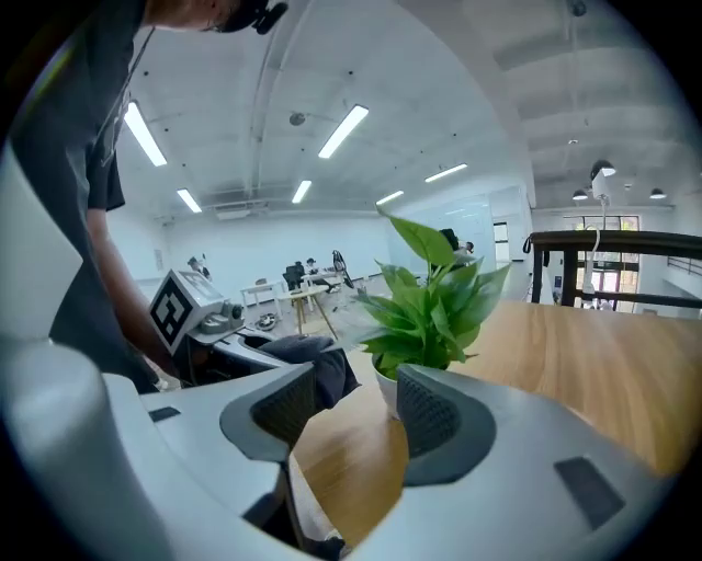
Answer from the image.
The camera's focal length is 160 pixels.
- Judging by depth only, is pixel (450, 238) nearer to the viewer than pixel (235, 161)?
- yes
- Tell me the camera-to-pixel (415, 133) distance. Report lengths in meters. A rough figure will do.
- 2.8 meters
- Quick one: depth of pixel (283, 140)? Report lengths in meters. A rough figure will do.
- 2.5 meters
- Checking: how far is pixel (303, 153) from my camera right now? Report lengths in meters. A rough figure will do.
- 3.0 meters
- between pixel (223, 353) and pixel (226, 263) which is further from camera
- pixel (226, 263)
